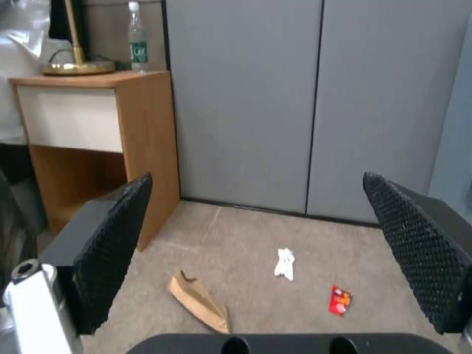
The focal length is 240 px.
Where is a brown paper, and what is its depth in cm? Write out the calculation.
Location: (201, 302)
Opposite edges: (172, 276), (230, 327)
Size in the image = sqrt((230 - 172)**2 + (327 - 276)**2) = 77 px
True size ~ 20.5 cm
Depth = focal length * true size / size in the image = 240 * 20.5 / 77 = 63.9 cm
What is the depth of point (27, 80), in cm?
70.1
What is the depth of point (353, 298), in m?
0.662
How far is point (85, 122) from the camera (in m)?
0.708
